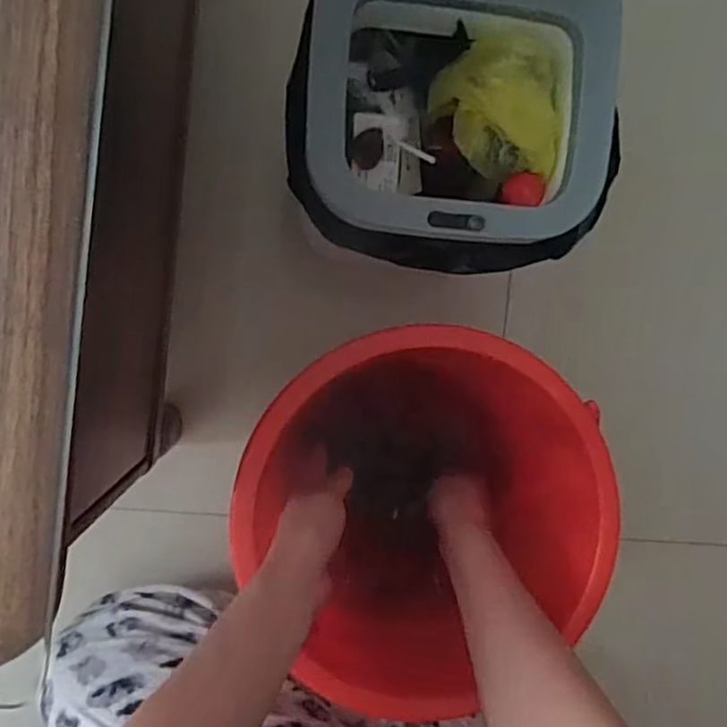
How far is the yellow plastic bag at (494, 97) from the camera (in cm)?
49.8
